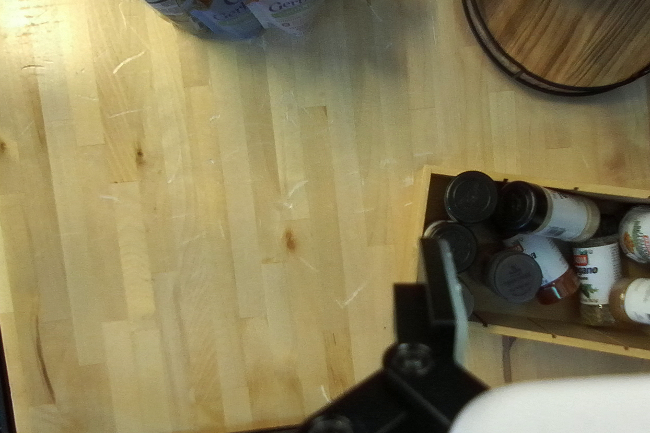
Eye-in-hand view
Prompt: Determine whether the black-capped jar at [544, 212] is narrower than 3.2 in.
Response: yes

